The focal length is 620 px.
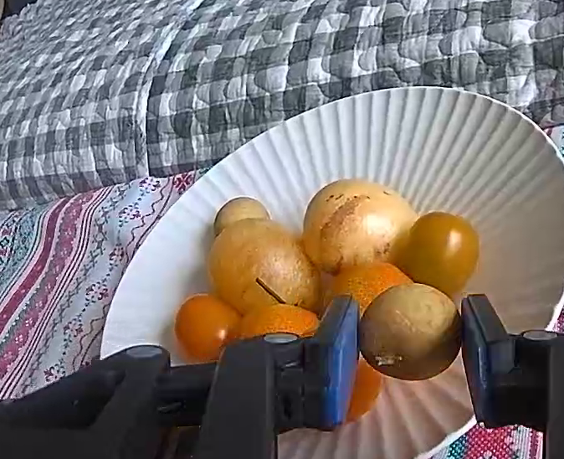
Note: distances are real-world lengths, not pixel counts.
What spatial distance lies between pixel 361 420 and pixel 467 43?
7.65 inches

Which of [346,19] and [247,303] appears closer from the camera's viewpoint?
[247,303]

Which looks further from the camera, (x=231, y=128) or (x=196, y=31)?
(x=196, y=31)

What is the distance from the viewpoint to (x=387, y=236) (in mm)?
234

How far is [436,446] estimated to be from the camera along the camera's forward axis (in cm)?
16.4

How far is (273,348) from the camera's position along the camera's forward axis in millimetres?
102

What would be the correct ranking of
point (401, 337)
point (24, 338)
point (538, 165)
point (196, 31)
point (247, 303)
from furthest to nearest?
1. point (196, 31)
2. point (24, 338)
3. point (247, 303)
4. point (538, 165)
5. point (401, 337)

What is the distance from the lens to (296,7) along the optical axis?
0.392 metres

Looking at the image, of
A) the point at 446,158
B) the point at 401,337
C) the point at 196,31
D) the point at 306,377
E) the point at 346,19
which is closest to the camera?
the point at 306,377

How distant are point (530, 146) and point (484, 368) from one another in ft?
0.511

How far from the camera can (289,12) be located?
392mm

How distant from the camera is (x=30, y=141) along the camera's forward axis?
0.492 metres

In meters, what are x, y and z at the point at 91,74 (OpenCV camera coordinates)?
(-0.158, -0.120, 0.479)

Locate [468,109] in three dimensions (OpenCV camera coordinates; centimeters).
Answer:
(8.3, -5.4, 26.6)

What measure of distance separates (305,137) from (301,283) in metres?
0.101

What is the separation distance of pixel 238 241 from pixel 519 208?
4.44 inches

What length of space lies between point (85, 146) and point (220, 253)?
0.239m

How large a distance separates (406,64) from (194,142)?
0.154 metres

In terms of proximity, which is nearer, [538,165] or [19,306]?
[538,165]

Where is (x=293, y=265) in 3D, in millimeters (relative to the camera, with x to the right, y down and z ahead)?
(4, 14, 247)

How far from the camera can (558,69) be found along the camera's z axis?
0.259m

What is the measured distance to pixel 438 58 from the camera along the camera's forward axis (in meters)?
0.304

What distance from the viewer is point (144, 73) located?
43.2cm
